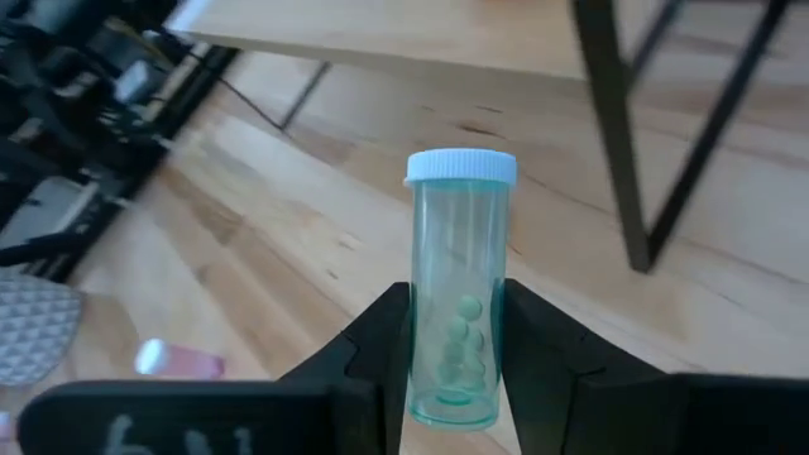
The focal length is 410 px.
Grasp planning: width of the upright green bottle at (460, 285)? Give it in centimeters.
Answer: 2.2 cm
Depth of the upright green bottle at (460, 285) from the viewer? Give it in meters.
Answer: 0.094 m
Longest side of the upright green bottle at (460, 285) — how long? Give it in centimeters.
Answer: 6.4 cm
